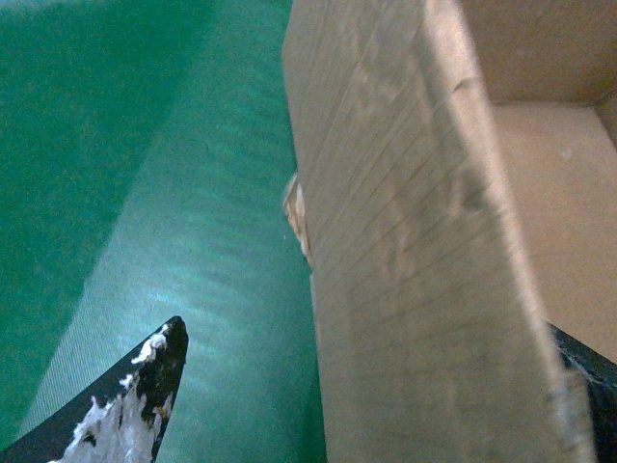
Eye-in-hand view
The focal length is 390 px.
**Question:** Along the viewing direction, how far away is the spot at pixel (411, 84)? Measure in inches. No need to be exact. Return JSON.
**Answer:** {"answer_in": 4}

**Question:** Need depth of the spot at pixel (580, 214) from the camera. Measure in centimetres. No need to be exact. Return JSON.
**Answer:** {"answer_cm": 32}

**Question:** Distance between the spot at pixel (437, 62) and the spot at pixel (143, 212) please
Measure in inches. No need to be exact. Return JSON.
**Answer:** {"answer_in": 9}

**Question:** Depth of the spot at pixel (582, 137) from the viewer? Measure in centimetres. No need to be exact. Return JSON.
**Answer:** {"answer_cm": 38}

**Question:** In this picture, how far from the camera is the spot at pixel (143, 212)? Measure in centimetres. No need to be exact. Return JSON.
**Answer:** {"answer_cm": 26}

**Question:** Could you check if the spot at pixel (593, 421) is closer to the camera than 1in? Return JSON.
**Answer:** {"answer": false}

